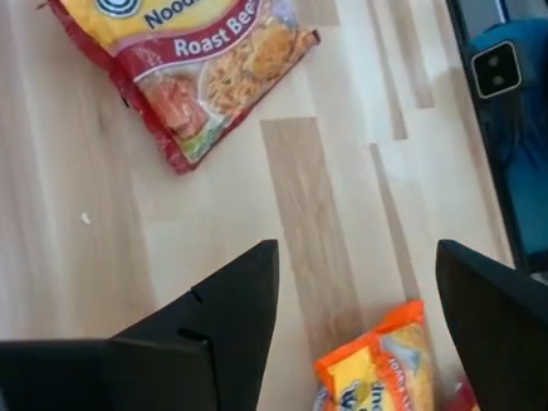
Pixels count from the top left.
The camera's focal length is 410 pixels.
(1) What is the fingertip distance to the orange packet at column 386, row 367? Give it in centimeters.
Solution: Roughly 17.9 cm
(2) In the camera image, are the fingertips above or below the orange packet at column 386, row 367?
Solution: Above
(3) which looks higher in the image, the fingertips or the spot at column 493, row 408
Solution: The fingertips
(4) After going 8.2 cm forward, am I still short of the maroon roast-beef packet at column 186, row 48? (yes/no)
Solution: Yes
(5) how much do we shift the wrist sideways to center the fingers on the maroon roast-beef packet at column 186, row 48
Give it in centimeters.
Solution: Left by 8.8 cm
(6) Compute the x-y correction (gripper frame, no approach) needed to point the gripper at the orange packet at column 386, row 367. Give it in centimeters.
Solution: Right by 3.1 cm; down by 13.9 cm
